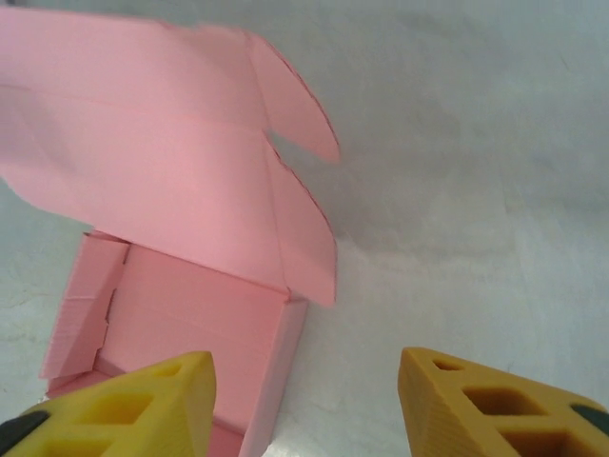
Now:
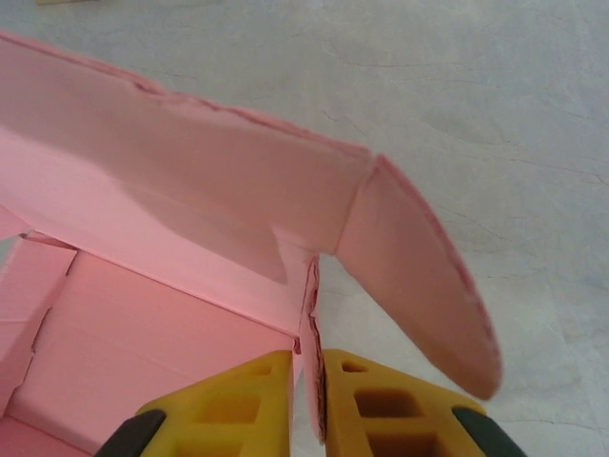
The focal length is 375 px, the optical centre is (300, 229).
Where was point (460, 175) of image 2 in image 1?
[425, 66]
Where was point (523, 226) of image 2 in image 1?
[480, 109]
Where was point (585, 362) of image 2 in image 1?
[523, 230]
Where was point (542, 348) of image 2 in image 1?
[483, 218]
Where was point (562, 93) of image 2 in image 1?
out of view
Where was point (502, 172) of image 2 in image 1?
[466, 62]
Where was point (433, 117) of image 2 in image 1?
[406, 16]
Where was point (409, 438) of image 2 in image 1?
on the gripper
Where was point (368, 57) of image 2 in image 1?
out of view
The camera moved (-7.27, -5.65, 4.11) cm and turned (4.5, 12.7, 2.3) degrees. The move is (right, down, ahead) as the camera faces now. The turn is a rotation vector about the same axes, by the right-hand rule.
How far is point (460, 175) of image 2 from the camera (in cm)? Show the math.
Match in image 1: (425, 66)
Lens distortion: small
Without the rotation = (425, 66) rotated by (-4.5, -12.7, -2.3) degrees = (330, 103)
Disparity in x = 330 − 460 = -130 px
Pixels from centre = 330 − 300 = 30 px
Depth = (focal length × move right − pixels from centre × move ahead) ÷ disparity = (375 × (-7.27) − 30 × 4.11) ÷ (-130) = (-2726.25 − 123.3) ÷ (-130) = -2849.55 ÷ (-130) = 21.9 cm
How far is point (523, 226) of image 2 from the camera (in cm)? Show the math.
Match in image 1: (480, 109)
Lens distortion: small
Without the rotation = (480, 109) rotated by (-4.5, -12.7, -2.3) degrees = (380, 143)
Disparity in x = 380 − 523 = -143 px
Pixels from centre = 380 − 300 = 80 px
Depth = (focal length × move right − pixels from centre × move ahead) ÷ disparity = (375 × (-7.27) − 80 × 4.11) ÷ (-143) = (-2726.25 − 328.8) ÷ (-143) = -3055.05 ÷ (-143) = 21.4 cm
